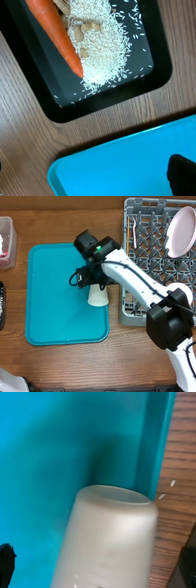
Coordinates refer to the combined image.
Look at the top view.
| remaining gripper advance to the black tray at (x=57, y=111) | 17.5 centimeters. |
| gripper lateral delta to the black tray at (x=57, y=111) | Left by 4.3 centimeters. |
